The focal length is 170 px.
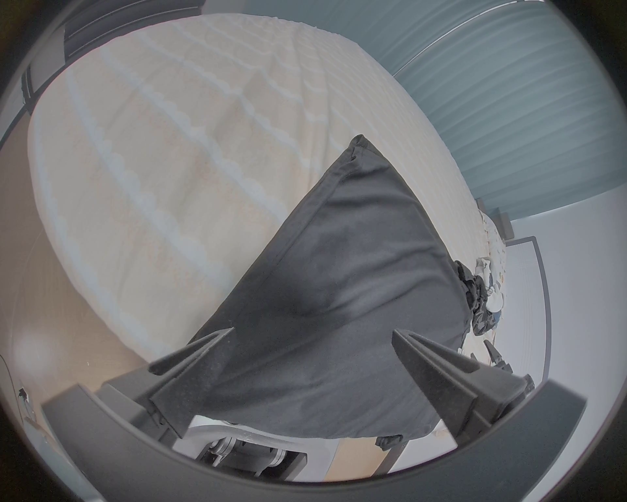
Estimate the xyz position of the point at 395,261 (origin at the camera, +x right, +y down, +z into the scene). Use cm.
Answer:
(11.6, 1.5, 22.3)

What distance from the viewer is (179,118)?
11.1 cm

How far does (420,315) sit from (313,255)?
219 millimetres

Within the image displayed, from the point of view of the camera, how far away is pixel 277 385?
0.119 meters

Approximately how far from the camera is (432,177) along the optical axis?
16.68 inches

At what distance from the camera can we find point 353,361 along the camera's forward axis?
159 millimetres

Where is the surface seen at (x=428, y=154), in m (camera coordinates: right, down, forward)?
(0.406, -0.338, 0.475)

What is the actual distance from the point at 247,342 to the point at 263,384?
0.136 feet

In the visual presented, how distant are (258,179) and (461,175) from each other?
1370 mm

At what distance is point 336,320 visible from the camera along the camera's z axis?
157mm

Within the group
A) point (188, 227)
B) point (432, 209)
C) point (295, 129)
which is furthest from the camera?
point (432, 209)

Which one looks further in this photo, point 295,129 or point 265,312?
point 295,129

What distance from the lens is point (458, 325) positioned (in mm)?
335

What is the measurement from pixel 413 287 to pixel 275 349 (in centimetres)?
22.4

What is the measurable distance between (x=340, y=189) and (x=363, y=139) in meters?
0.125

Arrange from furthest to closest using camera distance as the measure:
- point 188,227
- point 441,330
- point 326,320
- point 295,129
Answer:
point 441,330, point 295,129, point 326,320, point 188,227

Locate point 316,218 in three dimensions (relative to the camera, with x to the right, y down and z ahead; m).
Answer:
(0.003, -0.032, 0.168)

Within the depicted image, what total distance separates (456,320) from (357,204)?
405 millimetres

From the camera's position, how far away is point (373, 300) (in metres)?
0.189

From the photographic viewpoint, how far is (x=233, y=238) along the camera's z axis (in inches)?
5.02

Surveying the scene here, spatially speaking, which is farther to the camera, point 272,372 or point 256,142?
point 256,142

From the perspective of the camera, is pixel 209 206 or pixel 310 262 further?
pixel 310 262

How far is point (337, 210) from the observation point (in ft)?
0.606
